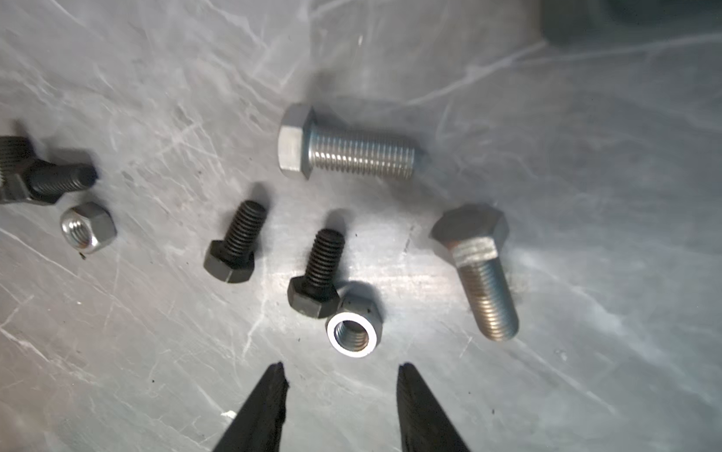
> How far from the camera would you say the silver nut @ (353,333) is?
5.7in or so.
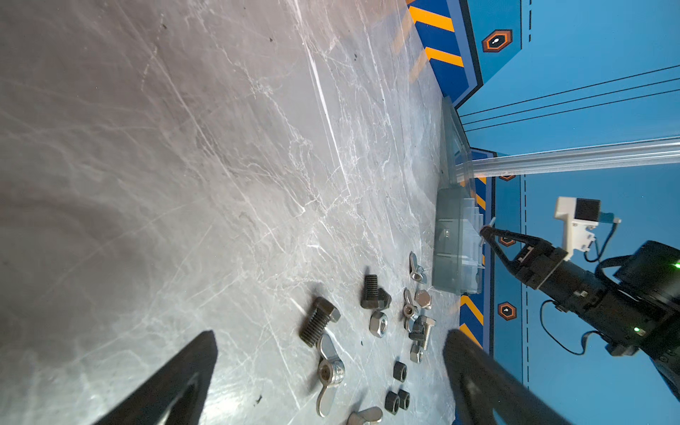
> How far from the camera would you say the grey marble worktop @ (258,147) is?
6.5in or so.
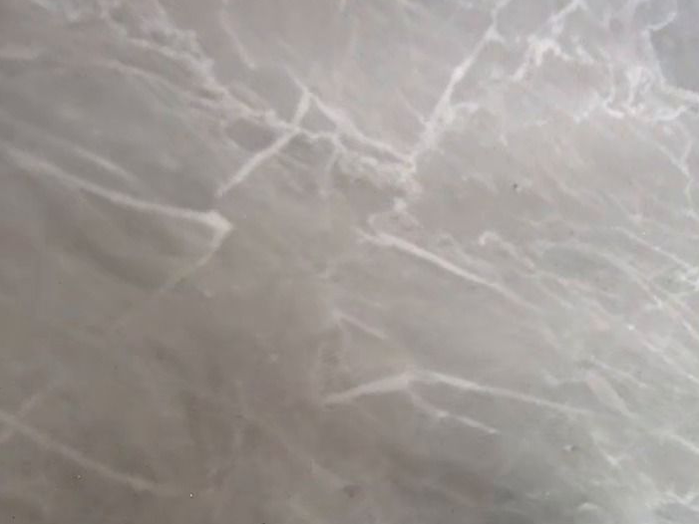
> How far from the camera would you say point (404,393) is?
4.2in or so.
